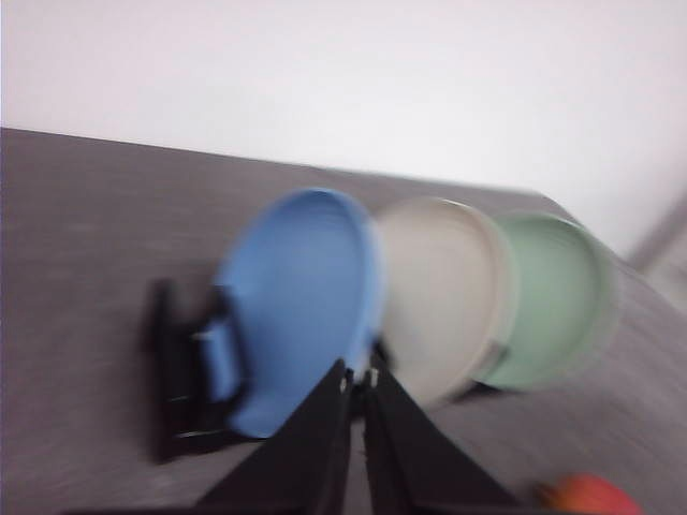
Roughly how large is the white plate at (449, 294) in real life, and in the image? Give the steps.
True size ≈ 17.9 cm
Opposite edges: (442, 200), (452, 394)
Size in the image = √((452 − 442)² + (394 − 200)²) = 194 px
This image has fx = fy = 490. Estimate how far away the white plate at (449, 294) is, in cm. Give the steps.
Depth = focal length × true size / size in the image = 490 × 17.9 / 194 = 45.2 cm
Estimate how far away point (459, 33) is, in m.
0.80
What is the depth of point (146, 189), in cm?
62.8
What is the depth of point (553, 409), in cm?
57.9
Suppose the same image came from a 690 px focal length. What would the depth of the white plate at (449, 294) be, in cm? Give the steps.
Depth = focal length × true size / size in the image = 690 × 17.9 / 194 = 63.7 cm
